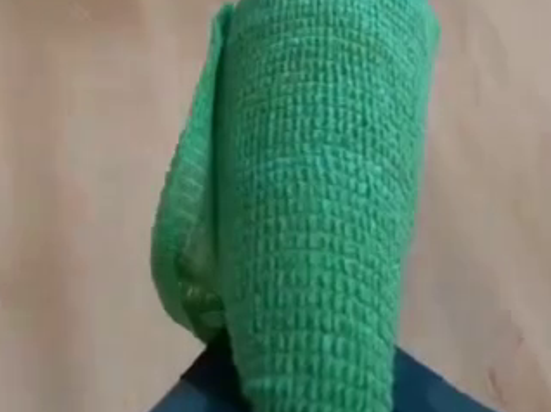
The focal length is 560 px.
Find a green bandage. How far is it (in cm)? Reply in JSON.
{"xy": [312, 218], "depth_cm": 7.6}
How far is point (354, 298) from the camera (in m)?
0.073
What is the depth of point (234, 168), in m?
0.084
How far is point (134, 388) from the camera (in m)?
0.171
